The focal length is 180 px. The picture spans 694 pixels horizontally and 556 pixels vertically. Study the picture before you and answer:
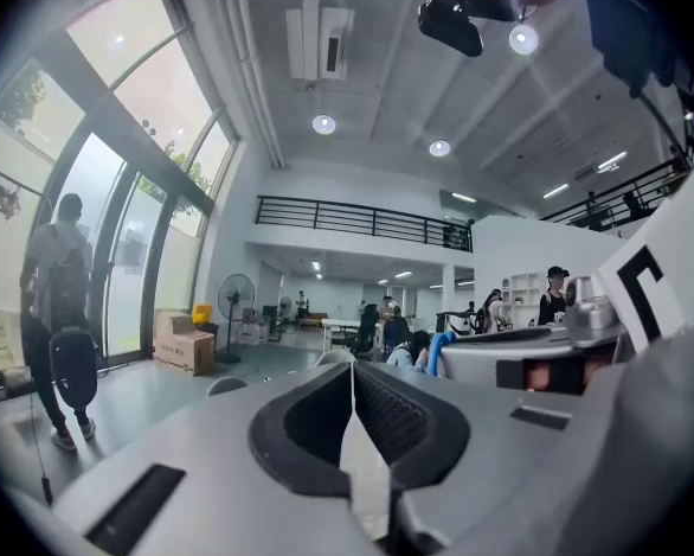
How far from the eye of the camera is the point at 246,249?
12.914ft

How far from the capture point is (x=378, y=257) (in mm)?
4440

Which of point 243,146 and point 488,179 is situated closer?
point 243,146

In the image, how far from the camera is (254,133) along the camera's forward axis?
121.23 inches

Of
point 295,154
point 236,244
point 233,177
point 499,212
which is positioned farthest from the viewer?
point 499,212

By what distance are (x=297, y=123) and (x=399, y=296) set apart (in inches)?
277.32

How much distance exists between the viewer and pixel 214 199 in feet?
9.21

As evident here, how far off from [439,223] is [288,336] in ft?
17.89

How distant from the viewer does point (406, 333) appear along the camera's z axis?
109.72 inches

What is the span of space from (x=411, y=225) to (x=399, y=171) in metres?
1.67

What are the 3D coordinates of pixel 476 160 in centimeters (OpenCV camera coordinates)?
(428.3, -383.8, 443.8)

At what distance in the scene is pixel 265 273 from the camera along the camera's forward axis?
18.391 ft

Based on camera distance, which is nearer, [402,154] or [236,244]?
[236,244]

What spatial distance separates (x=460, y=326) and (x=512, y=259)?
196.7 cm

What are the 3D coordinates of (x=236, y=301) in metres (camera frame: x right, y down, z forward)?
(-1.781, 0.394, 2.617)

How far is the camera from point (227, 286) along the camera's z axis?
8.388 feet

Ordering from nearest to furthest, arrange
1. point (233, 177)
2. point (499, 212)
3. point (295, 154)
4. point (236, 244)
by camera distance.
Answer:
point (233, 177)
point (236, 244)
point (295, 154)
point (499, 212)

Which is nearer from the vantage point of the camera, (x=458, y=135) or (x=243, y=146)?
(x=243, y=146)

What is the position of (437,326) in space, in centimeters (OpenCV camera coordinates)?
(208.6, 113.8, 382.1)

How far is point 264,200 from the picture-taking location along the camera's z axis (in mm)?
4118

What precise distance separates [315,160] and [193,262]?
3.90m

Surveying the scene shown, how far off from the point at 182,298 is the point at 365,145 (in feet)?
18.87

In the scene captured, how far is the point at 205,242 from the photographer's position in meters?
2.71
